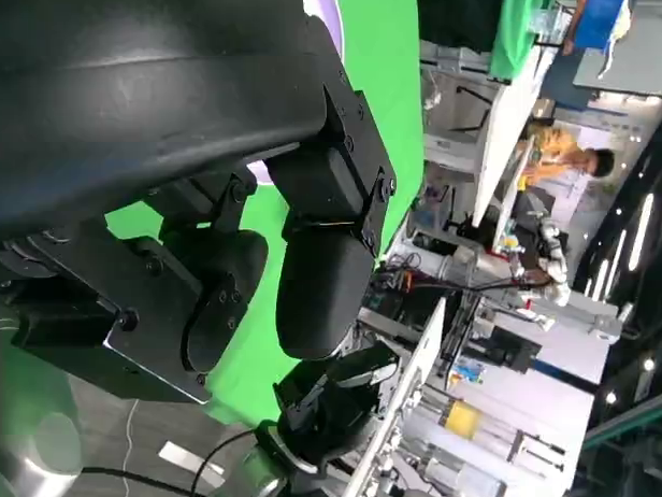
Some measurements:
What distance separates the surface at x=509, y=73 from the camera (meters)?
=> 1.007 m
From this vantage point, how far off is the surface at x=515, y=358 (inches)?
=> 113.0 in
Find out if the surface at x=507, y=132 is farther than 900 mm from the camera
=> yep
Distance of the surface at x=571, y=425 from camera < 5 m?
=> yep
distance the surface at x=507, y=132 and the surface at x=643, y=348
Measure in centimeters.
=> 317.0 cm
